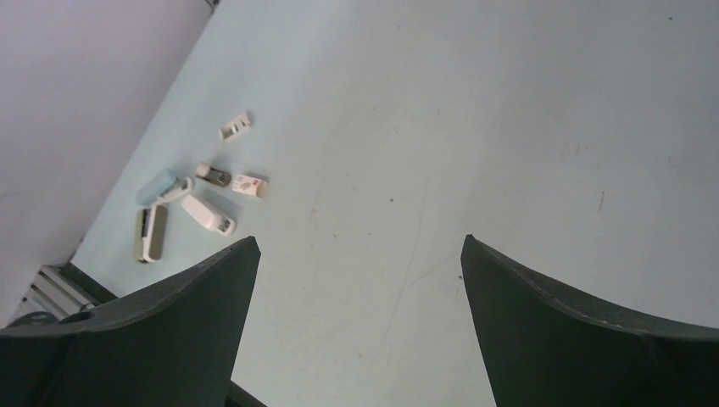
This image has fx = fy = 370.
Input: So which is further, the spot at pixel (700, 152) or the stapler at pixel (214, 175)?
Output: the stapler at pixel (214, 175)
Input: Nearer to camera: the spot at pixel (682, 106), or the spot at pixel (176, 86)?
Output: the spot at pixel (682, 106)
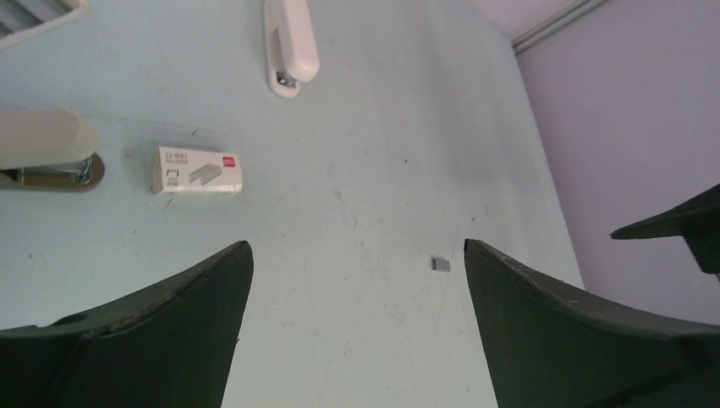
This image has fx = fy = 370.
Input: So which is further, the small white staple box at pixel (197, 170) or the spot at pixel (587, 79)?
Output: the spot at pixel (587, 79)
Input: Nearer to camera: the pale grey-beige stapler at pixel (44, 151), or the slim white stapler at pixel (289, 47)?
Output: the pale grey-beige stapler
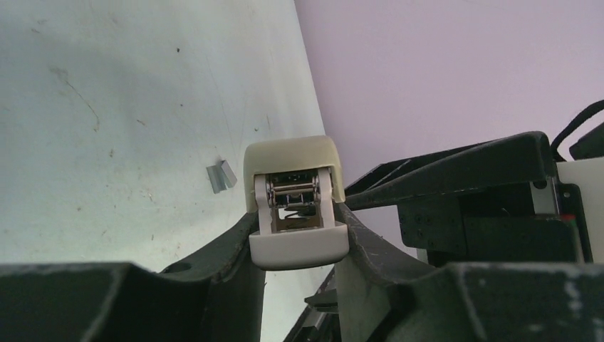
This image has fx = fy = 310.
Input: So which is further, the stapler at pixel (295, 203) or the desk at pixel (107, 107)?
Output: the desk
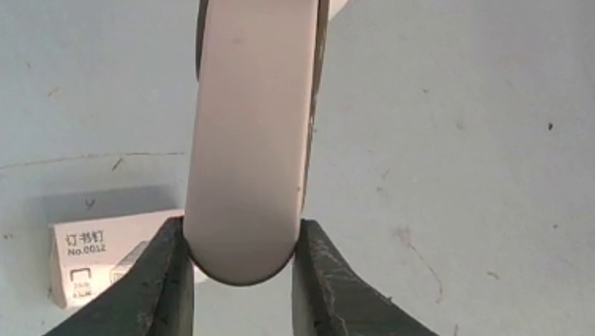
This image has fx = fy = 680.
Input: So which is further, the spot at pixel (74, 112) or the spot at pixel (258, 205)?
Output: the spot at pixel (74, 112)
